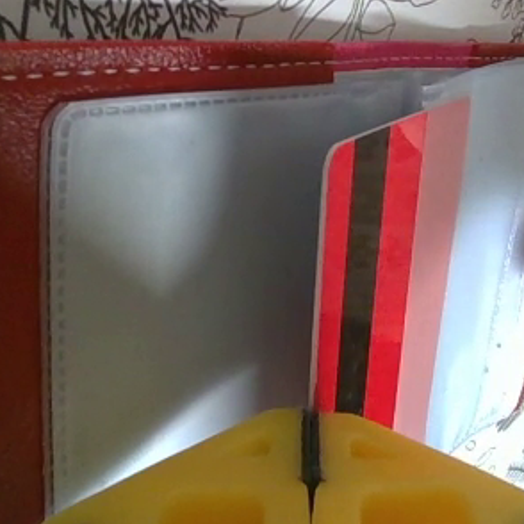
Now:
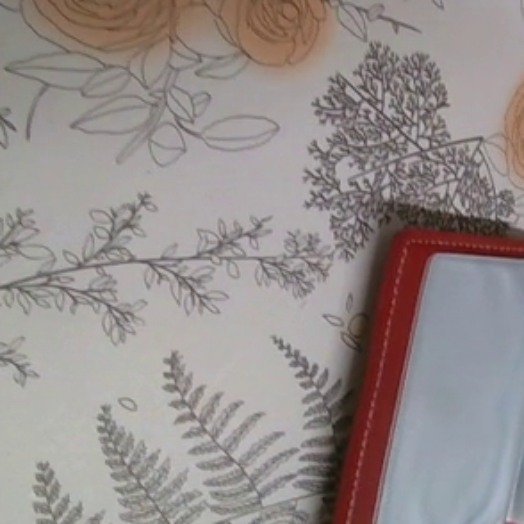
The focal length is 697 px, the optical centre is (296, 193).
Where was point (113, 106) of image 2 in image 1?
out of view
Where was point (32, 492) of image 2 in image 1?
out of view
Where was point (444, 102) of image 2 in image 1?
out of view
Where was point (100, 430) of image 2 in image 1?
out of view
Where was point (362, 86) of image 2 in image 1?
out of view
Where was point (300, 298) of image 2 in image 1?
out of view
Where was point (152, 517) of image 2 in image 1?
out of view
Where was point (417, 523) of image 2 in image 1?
out of view
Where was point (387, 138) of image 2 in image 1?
out of view
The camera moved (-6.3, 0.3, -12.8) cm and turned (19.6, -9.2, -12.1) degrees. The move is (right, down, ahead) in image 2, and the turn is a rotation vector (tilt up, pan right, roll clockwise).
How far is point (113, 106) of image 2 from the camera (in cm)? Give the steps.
Same point in image 1: out of view, so can't triangulate
Depth ≈ 15.2 cm
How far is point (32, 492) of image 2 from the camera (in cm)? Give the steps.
Same point in image 1: out of view, so can't triangulate
Depth ≈ 15.7 cm
